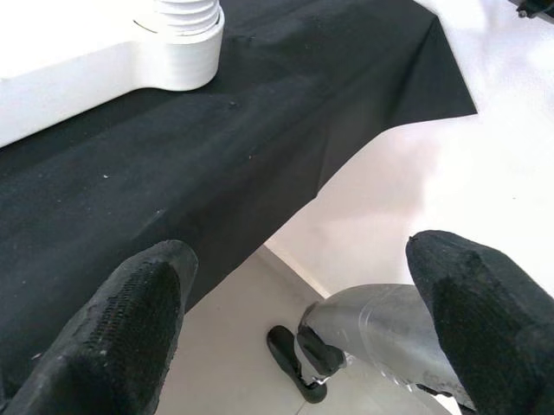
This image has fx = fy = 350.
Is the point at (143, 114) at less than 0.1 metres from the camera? No
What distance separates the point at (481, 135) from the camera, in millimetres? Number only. 396
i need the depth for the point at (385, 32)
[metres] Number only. 0.318
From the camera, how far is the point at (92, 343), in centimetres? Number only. 6.1
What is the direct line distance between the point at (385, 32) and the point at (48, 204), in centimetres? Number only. 30.2
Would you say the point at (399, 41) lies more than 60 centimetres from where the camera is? No
